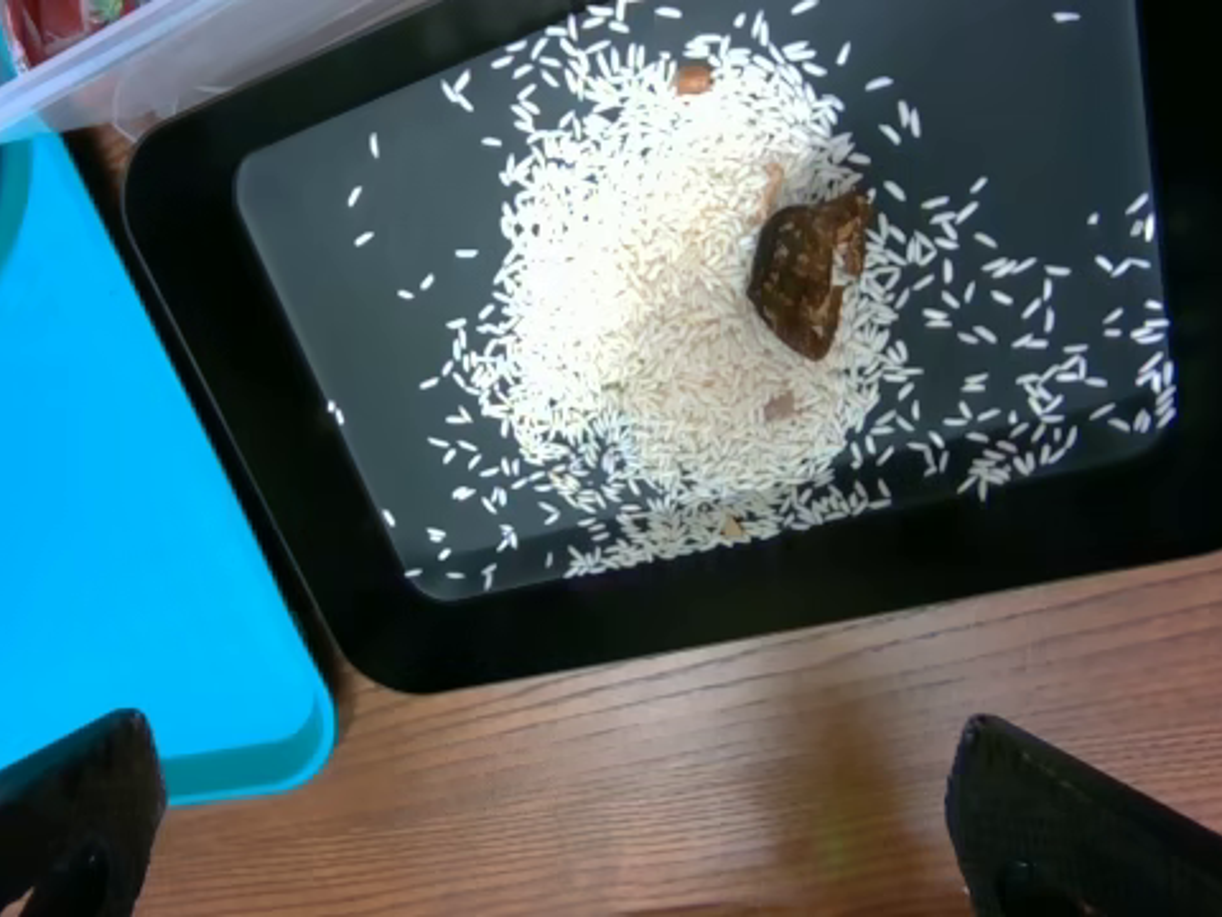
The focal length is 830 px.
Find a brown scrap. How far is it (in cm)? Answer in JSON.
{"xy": [815, 238], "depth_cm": 21.0}
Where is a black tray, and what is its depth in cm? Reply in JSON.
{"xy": [1149, 508], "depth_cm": 23.3}
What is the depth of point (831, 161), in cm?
22.2
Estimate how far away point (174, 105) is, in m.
0.224
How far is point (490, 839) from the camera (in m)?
0.350
